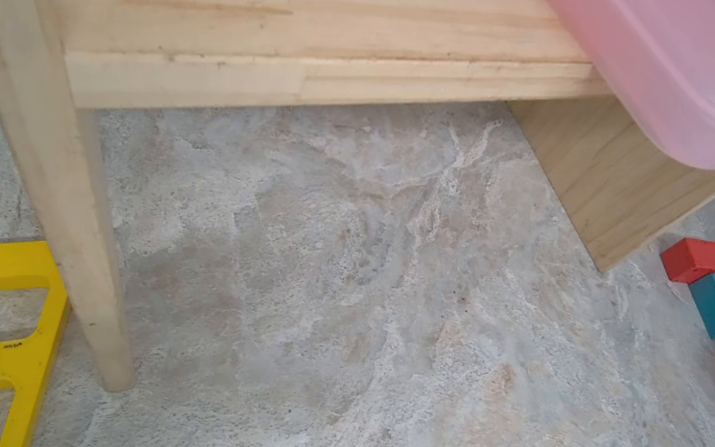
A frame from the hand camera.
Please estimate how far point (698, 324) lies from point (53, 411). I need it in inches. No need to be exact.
Best guess: 19 inches.
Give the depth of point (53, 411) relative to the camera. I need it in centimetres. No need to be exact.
Close to 25 centimetres.
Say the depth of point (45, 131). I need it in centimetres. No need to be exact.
11 centimetres, roughly.
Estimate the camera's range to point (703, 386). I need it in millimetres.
Somewhere near 393 millimetres.
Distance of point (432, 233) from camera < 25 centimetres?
no
